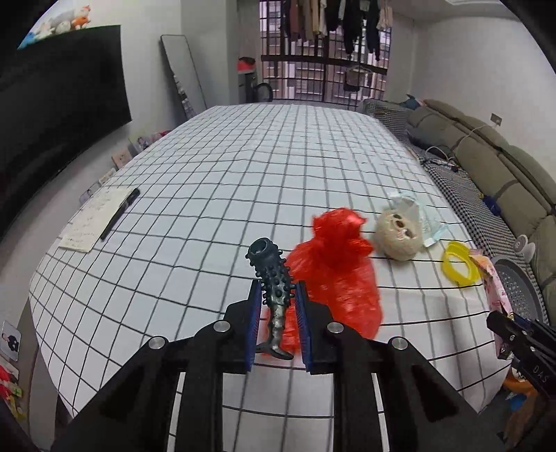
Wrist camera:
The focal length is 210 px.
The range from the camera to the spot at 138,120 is one hundred twenty-six centimetres.
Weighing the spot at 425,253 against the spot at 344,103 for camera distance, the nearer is the spot at 425,253.
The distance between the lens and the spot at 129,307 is twenty centimetres.
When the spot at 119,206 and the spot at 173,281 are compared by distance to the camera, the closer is the spot at 173,281.
